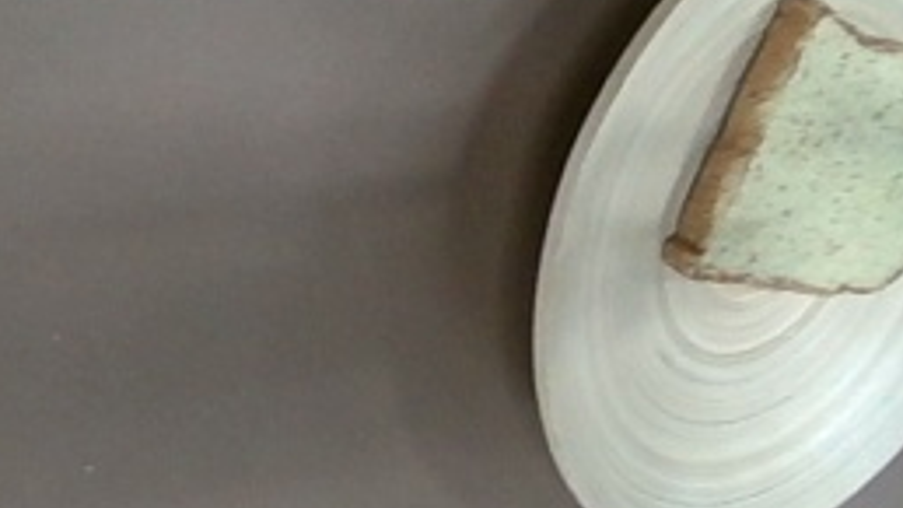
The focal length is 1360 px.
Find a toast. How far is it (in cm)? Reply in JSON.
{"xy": [838, 145], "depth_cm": 55.7}
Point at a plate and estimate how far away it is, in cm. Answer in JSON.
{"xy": [768, 411], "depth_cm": 62.2}
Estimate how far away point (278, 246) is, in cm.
48.6
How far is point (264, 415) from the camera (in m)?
0.511
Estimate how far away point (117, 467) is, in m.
0.488
